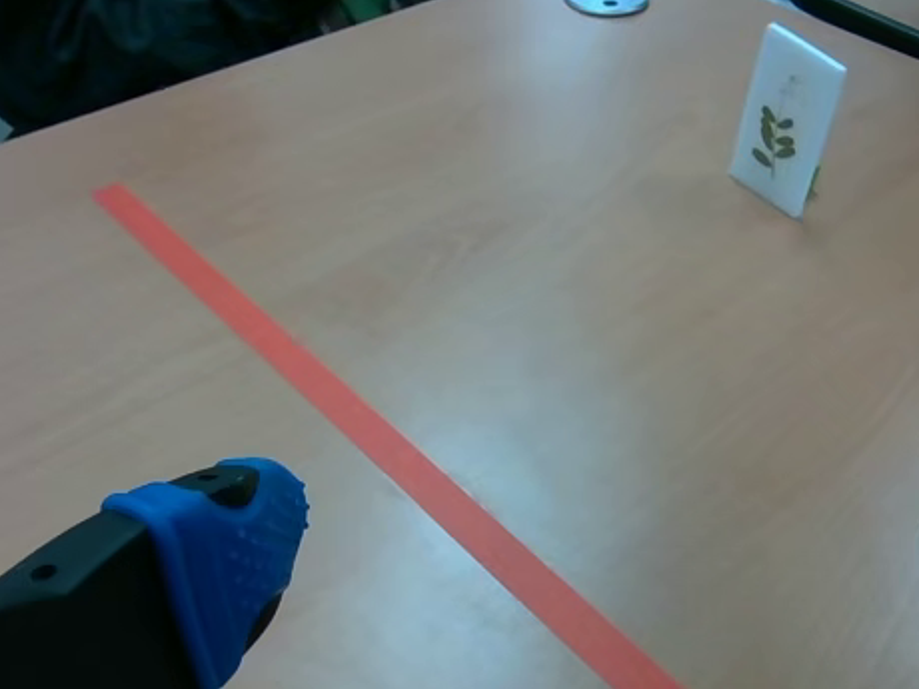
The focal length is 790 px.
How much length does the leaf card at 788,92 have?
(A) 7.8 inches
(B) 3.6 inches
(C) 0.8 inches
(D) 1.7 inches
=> B
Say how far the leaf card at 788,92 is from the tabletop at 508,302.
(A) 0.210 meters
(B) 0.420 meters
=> A
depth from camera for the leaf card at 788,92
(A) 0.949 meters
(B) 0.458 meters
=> B
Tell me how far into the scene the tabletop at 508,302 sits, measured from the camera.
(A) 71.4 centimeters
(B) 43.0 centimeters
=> B
